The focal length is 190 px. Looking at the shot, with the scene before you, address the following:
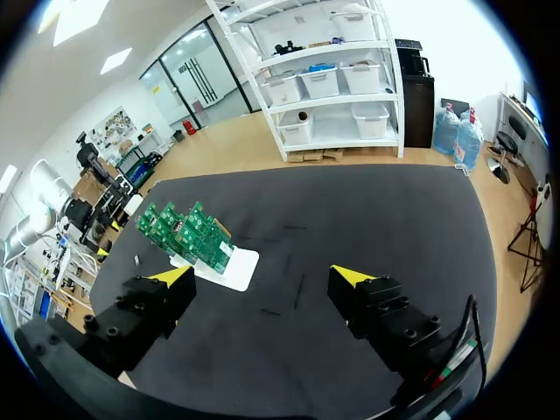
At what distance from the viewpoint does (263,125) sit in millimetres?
2753

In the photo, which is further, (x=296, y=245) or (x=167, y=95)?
(x=167, y=95)

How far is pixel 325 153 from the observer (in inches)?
62.86

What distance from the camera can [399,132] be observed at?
112.8 centimetres

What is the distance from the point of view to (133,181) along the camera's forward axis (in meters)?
3.28

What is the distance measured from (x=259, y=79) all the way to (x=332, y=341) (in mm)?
1703

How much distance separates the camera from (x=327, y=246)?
0.29 m

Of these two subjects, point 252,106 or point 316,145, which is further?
point 252,106

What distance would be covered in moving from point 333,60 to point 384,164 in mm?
1514

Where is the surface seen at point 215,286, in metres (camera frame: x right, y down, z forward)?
(-0.098, 0.156, 0.314)

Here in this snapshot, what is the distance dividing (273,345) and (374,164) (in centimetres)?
40.6

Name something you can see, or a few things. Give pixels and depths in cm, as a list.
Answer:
- cards [184,237]: 22.6 cm

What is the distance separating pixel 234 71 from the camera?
2.77 meters

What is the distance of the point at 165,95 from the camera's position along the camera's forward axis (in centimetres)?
383.1

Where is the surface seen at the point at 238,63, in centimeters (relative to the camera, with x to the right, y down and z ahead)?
(-52.9, -254.0, 260.9)

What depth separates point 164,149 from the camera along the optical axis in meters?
4.31

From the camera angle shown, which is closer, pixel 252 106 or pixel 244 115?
pixel 252 106

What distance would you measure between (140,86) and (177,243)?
19.194 ft
